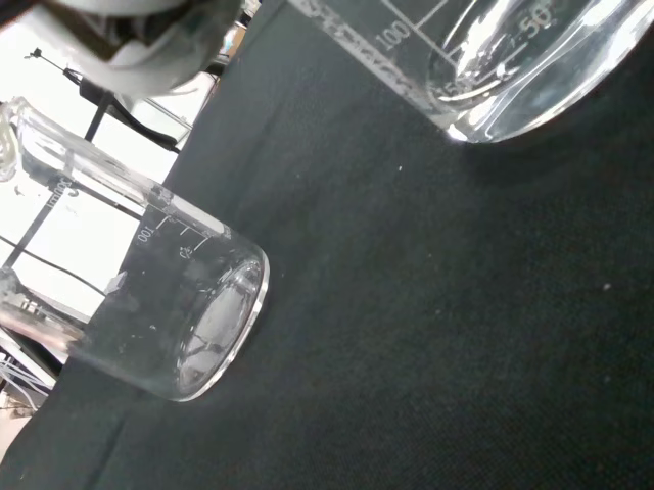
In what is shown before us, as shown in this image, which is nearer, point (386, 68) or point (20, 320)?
point (386, 68)

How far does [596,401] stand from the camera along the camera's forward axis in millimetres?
91

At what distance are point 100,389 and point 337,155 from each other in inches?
7.80

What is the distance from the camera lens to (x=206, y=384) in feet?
0.69

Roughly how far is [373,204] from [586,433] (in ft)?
0.35

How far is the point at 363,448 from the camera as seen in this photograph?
128 mm

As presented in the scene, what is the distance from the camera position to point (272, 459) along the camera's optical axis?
155mm

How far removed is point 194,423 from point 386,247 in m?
0.09

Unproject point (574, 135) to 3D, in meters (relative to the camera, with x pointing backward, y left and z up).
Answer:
(-0.128, -0.050, 0.023)

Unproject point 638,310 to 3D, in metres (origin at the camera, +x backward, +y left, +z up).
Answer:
(-0.094, -0.046, -0.010)

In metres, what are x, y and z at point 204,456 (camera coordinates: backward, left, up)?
(-0.187, 0.037, -0.063)

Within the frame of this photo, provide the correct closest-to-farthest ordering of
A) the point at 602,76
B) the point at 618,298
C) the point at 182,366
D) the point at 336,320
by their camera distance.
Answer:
the point at 618,298 → the point at 602,76 → the point at 336,320 → the point at 182,366

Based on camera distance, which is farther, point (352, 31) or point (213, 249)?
point (213, 249)

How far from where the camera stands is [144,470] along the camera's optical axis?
22.0cm

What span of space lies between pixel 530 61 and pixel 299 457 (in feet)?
0.33

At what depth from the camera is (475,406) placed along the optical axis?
0.11m

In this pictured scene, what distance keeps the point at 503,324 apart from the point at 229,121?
1.240 feet

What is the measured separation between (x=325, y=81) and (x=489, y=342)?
215mm

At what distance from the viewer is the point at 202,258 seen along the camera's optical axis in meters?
0.21

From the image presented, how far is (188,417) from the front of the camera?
214mm

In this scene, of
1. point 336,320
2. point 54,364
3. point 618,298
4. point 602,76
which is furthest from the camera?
point 54,364

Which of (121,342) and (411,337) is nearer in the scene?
(411,337)

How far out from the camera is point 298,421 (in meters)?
0.15
